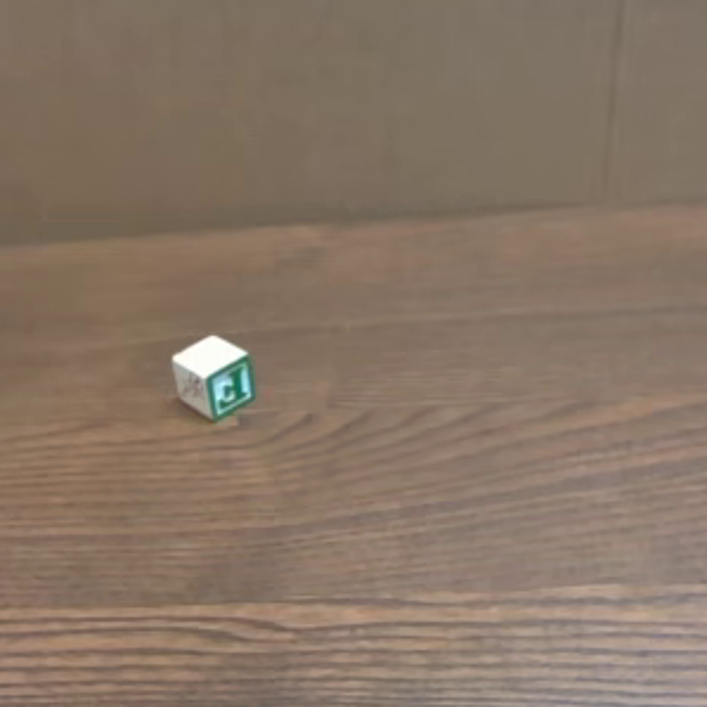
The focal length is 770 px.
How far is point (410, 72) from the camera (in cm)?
56.7
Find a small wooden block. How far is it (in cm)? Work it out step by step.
Position in the image: (211, 367)
Opposite edges: (197, 342), (232, 412)
Size in the image = √((232 - 197)² + (412 - 342)²) = 78 px
Physical size ≈ 4.1 cm
Depth = focal length × physical size / size in the image = 770 × 4.1 / 78 = 40.5 cm
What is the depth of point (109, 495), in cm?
35.9
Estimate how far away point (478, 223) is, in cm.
59.3
